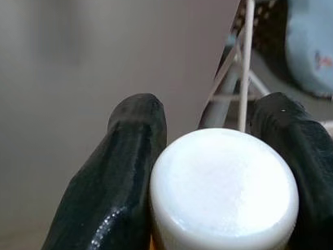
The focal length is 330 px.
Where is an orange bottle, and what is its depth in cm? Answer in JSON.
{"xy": [219, 223], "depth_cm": 5.8}
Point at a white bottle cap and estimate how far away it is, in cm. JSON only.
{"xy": [223, 192], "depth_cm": 6.2}
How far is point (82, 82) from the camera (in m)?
0.395
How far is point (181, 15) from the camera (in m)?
0.401
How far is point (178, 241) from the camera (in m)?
0.058
